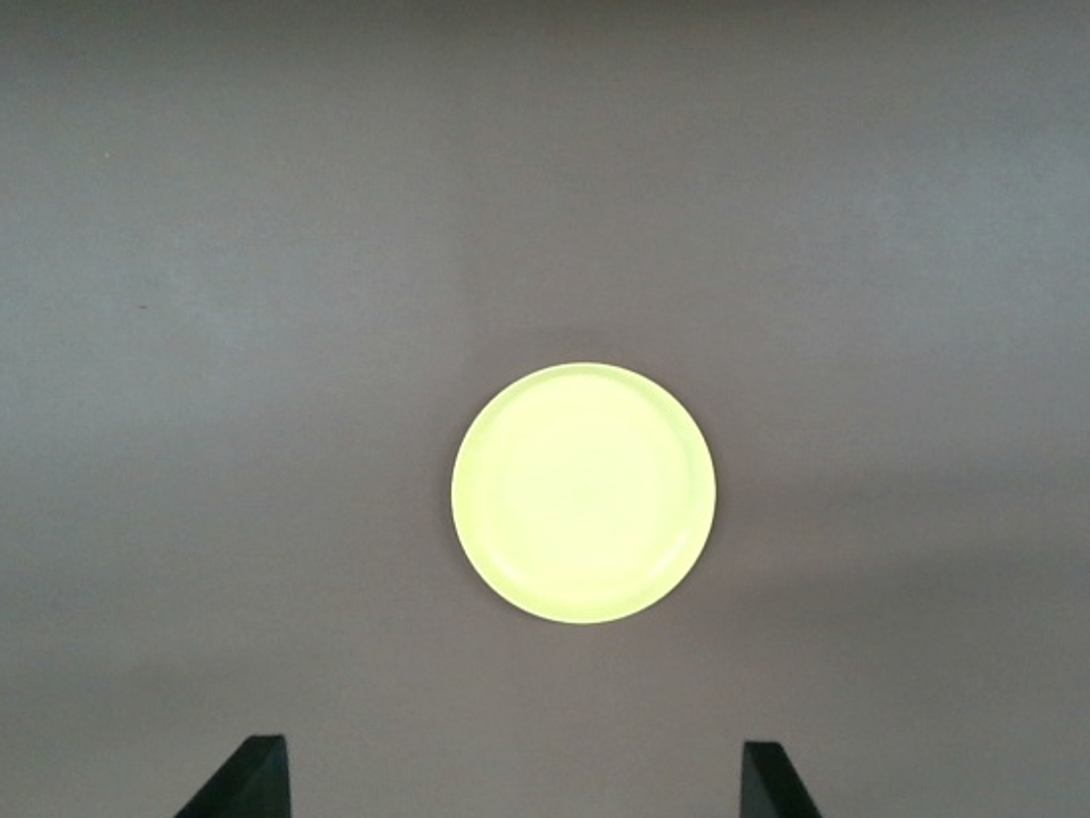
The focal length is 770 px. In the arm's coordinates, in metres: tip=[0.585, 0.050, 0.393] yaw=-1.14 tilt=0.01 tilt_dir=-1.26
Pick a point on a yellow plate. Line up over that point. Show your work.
Yellow plate: pixel (583, 472)
Spot straight below the gripper: (547, 501)
Offset right in the image ≈ 0.027 m
Offset up in the image ≈ 0.020 m
Image right, in the arm's axes = (cos(yaw), sin(yaw)) = (cos(-1.14), sin(-1.14)) = (0.418, -0.909)
Image up, in the arm's axes = (-sin(yaw), cos(yaw)) = (0.909, 0.418)
Move = offset right × image right + offset up × image up = 0.027 × (0.418, -0.909) + 0.020 × (0.909, 0.418) = (0.029, -0.016) m
Goal = tip + move = (0.585, 0.050) + (0.029, -0.016) = (0.614, 0.034) m
Distance to move = √(0.029² + (-0.016)²) = 0.033 m
Lined up before the move (within 0.02 m)? 0.033 ≥ 0.02, so no
